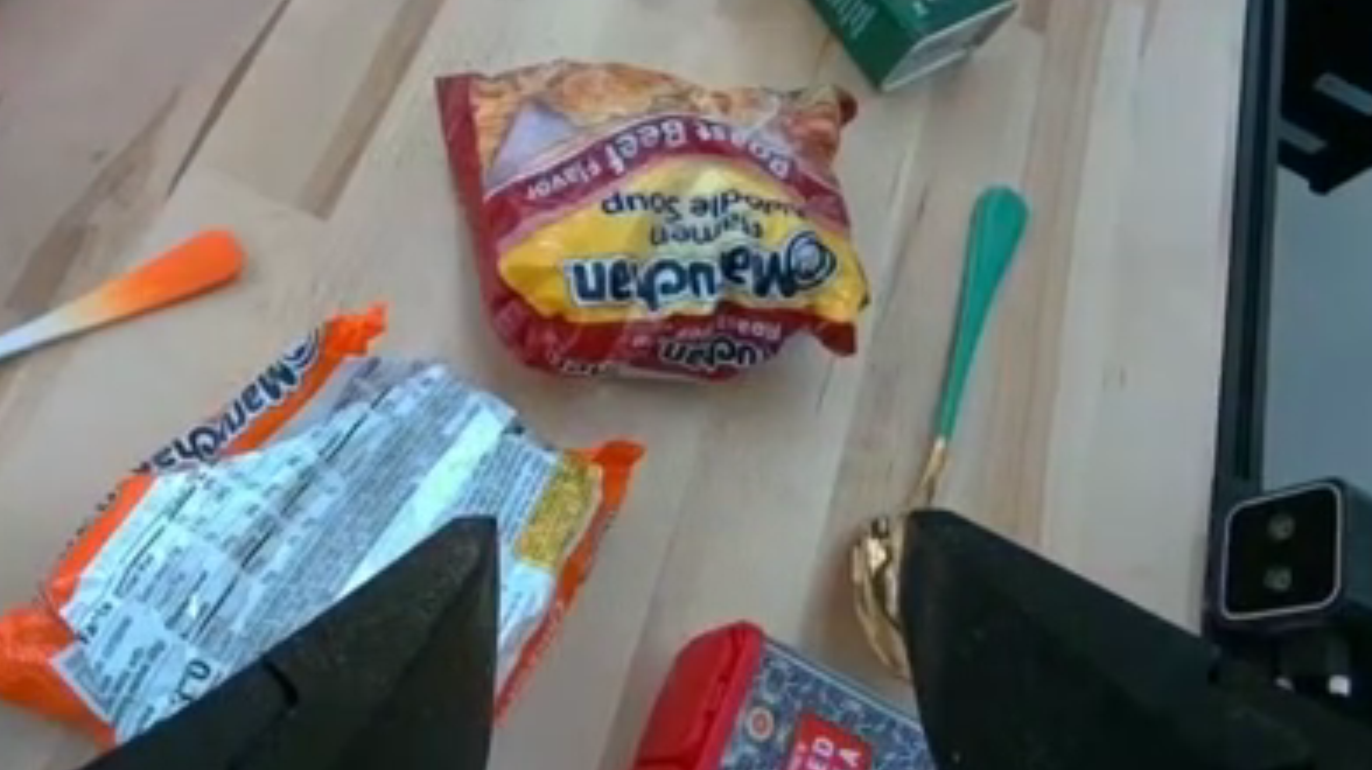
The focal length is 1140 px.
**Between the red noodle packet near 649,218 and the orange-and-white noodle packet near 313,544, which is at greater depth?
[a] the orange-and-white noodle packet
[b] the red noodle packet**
b

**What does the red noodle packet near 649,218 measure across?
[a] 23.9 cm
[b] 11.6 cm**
b

